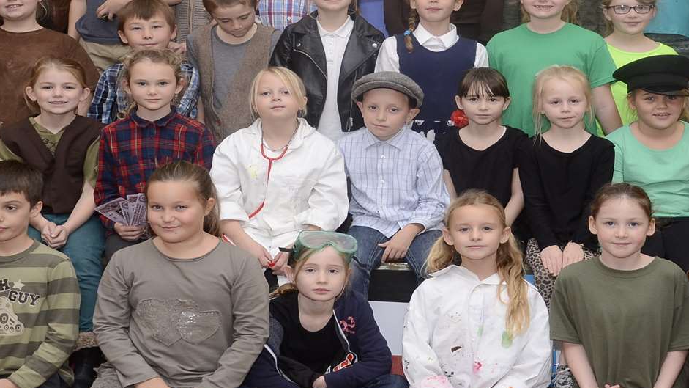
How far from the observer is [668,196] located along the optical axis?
4.31 m

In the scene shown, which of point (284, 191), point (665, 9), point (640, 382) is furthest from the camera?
point (665, 9)

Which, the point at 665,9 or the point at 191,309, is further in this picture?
the point at 665,9

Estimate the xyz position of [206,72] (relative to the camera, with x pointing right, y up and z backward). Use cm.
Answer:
(-56, 49, -501)

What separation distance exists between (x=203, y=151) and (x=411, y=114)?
2.56 feet

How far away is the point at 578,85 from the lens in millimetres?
4347

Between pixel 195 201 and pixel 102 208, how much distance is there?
0.70m

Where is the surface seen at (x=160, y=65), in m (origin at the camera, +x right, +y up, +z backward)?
(-0.66, 0.46, -4.43)

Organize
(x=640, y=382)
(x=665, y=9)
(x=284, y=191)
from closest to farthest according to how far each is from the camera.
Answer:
(x=640, y=382) → (x=284, y=191) → (x=665, y=9)

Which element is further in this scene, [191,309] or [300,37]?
[300,37]

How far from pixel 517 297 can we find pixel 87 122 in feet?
5.92

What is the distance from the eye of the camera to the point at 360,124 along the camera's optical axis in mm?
4935

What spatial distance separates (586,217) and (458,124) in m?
0.62

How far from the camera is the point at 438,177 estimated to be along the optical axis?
14.6 ft

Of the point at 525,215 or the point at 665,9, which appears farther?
the point at 665,9

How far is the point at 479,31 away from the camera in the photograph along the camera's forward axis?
532 cm

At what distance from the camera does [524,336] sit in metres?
3.73

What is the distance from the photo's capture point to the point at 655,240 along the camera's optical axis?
14.0 ft

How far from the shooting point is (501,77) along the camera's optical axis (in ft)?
14.5

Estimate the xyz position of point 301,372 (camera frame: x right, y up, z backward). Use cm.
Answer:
(-13, -55, -384)

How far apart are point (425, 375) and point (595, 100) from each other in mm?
1628

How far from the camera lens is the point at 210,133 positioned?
192 inches

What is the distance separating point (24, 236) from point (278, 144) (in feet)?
3.08
